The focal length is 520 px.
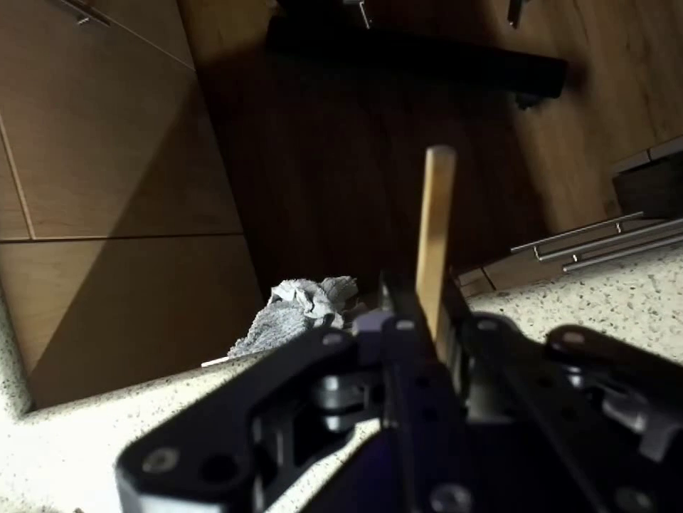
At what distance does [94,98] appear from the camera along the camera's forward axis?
0.810m

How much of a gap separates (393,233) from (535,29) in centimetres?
54.5

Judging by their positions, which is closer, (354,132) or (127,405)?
(127,405)

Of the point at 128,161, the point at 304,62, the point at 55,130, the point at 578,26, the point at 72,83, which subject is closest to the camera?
the point at 55,130

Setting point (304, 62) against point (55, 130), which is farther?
point (304, 62)

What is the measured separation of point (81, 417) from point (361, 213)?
2.869ft

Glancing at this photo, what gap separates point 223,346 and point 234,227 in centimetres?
32.3

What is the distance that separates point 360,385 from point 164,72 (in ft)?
3.644

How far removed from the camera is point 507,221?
1.194m

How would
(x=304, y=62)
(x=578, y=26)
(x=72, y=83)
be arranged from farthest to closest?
(x=304, y=62), (x=578, y=26), (x=72, y=83)

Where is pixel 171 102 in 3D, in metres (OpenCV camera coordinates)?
(-0.353, -0.317, 1.069)

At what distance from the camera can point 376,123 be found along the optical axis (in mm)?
1248

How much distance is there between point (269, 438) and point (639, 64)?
4.230 feet

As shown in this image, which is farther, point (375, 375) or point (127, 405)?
point (127, 405)

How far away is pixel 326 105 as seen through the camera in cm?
126.7

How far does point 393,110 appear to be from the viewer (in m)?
1.239

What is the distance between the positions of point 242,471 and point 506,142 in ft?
3.959

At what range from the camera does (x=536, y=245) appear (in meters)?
0.946

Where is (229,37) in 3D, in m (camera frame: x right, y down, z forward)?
(-0.279, -0.544, 1.291)

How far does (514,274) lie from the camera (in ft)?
2.321

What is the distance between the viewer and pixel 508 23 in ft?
3.858

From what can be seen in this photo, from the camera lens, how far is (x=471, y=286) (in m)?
0.742

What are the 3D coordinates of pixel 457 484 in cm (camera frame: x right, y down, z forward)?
(1.6, 3.1, 7.2)
